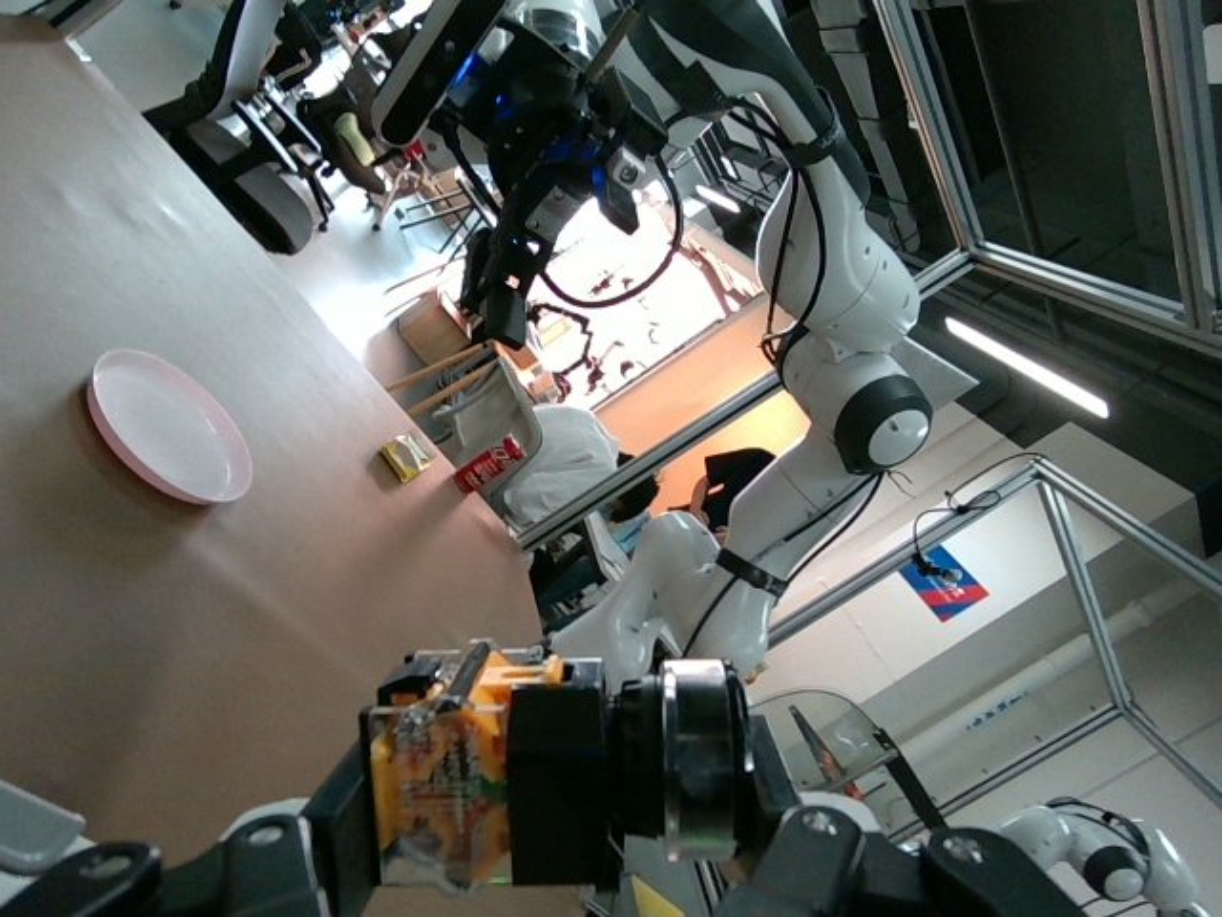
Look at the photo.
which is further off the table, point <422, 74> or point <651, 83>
point <651, 83>
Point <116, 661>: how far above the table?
0.0 centimeters
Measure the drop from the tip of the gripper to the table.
39.0 centimeters
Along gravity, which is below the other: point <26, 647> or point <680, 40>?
point <26, 647>
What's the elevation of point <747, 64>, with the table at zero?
63.5 centimeters
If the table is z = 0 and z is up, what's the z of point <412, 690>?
38.4 centimeters
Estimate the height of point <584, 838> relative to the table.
39.8 centimeters
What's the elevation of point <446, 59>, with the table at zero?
45.8 centimeters
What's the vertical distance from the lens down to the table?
44.7 centimeters
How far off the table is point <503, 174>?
44.9 centimeters
